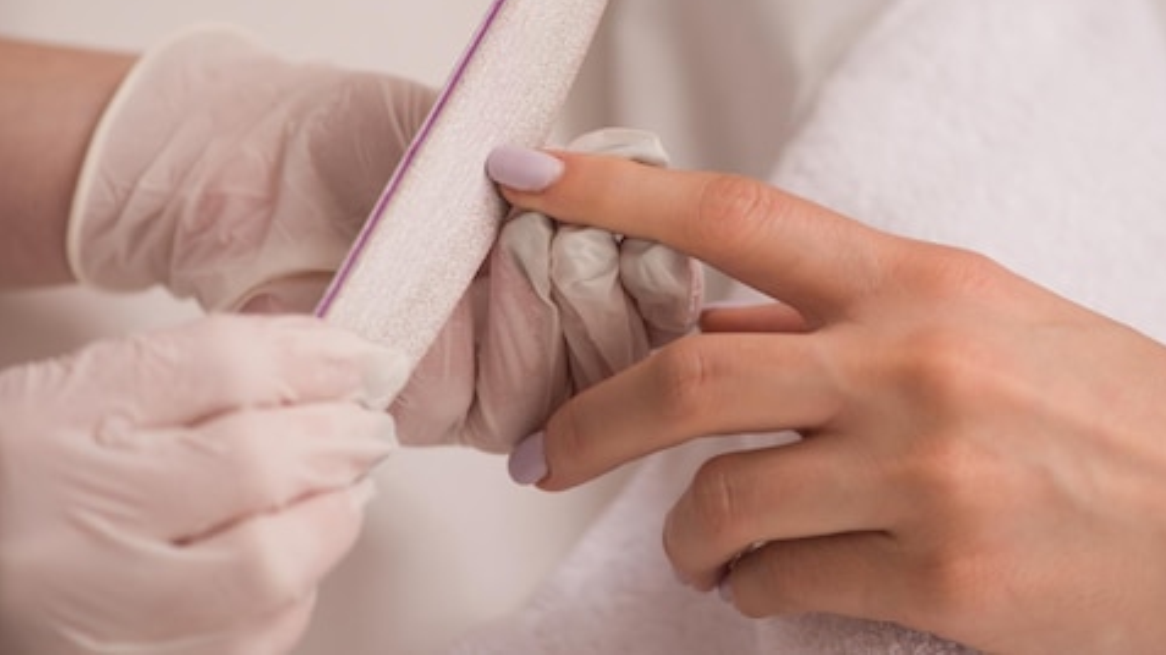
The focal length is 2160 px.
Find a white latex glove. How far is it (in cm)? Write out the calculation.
Pixel: (306, 191)
Edge pixels: (101, 128), (649, 348)
Span in pixels = sqrt((649 - 101)^2 + (348 - 128)^2) = 591 px
Physical span ≈ 14.2 cm
Depth = focal length * physical span / span in pixels = 2160 * 14.2 / 591 = 51.9 cm
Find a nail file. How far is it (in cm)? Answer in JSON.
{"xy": [492, 103], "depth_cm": 45.0}
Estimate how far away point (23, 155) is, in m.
0.539
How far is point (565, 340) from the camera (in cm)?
48.1
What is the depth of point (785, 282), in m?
0.460
